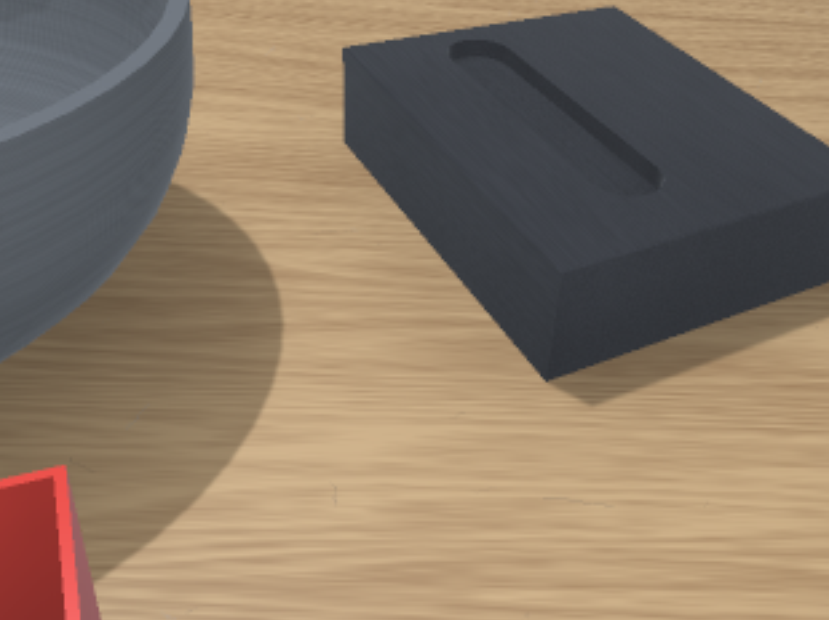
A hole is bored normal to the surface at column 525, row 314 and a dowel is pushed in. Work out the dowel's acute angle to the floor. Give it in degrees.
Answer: 0 deg
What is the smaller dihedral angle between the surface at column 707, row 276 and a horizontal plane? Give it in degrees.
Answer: 90 deg
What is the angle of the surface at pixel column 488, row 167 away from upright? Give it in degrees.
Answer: 89 deg
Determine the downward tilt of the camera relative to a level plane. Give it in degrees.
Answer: 40 deg
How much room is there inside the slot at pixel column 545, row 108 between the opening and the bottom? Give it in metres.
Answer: 0.005 m
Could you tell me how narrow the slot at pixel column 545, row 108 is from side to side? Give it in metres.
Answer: 0.019 m
